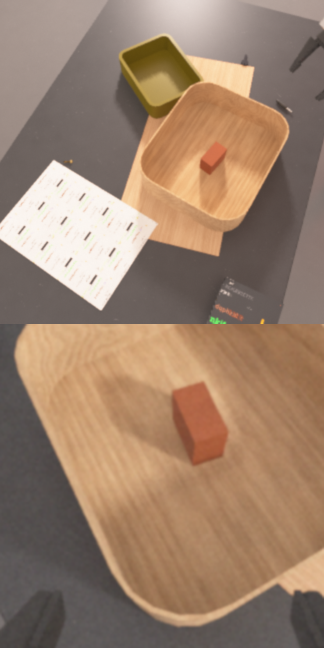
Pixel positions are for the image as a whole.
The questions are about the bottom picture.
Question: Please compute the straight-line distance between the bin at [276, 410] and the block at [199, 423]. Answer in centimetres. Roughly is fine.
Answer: That's roughly 11 cm.

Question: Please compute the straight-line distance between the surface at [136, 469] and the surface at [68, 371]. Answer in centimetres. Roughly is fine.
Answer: That's roughly 14 cm.

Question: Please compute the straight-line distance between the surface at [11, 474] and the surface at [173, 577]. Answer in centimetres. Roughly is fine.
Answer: That's roughly 18 cm.

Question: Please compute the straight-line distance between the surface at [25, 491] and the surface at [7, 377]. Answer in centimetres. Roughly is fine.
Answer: That's roughly 14 cm.

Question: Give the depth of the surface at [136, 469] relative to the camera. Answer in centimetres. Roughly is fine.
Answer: Estimated at 36 cm.

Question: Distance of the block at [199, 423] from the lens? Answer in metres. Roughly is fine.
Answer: The camera is 0.32 m from the block at [199, 423].

